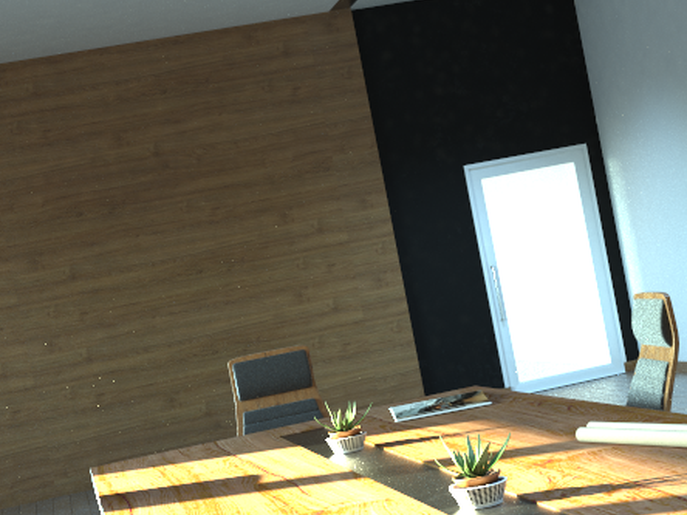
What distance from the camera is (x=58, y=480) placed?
11570mm

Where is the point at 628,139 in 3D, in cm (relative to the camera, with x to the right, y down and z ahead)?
(252, -103, 1229)

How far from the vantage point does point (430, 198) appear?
1250 centimetres

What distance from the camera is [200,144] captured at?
12.0 meters

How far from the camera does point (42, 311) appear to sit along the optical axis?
11.6m

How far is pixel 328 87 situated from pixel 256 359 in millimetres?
6086

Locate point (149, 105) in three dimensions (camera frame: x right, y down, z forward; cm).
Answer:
(-168, -131, 1190)

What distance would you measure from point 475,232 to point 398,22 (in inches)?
79.7

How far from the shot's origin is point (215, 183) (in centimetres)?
1199

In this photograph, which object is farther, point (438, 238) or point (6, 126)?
point (438, 238)

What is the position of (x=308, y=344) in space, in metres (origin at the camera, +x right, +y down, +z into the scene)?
(-0.31, 0.77, 12.09)

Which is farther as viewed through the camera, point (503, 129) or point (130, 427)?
point (503, 129)

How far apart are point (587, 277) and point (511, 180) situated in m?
1.16

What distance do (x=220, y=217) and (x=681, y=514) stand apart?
9.34 m

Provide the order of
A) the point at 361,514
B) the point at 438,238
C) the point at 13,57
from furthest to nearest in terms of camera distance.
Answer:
1. the point at 438,238
2. the point at 13,57
3. the point at 361,514

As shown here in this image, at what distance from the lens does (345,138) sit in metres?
12.3

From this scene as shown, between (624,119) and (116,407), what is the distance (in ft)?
16.8

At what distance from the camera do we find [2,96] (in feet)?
38.2

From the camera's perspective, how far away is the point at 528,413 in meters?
4.95

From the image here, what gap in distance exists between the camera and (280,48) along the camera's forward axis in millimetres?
12178

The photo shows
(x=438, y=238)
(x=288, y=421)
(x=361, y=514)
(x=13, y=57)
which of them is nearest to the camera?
(x=361, y=514)

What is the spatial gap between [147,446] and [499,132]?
427cm
